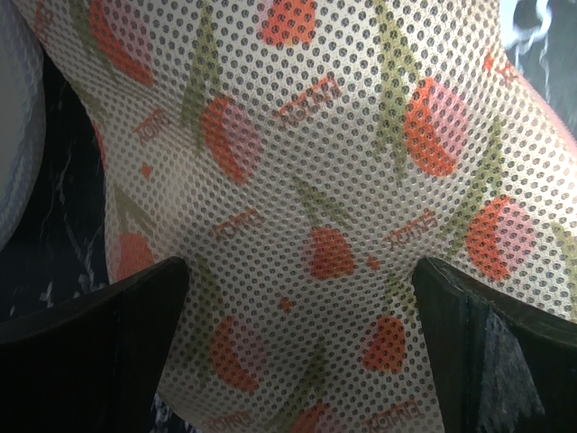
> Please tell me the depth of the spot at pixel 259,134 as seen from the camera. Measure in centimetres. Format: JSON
{"estimate_cm": 12.2}
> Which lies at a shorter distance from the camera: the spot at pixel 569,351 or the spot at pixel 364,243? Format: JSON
{"estimate": "spot at pixel 569,351"}
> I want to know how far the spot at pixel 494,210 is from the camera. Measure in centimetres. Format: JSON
{"estimate_cm": 11.8}
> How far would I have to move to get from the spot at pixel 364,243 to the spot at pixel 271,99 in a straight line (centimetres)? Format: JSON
{"estimate_cm": 5.5}
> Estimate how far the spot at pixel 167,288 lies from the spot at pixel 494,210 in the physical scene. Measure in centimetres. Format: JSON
{"estimate_cm": 10.8}
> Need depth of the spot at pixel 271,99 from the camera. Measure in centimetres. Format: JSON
{"estimate_cm": 11.7}
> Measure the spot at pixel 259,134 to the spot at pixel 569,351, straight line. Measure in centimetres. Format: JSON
{"estimate_cm": 9.5}
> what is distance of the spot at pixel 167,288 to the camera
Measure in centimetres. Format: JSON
{"estimate_cm": 13.2}
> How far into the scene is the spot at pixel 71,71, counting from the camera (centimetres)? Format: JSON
{"estimate_cm": 14.5}
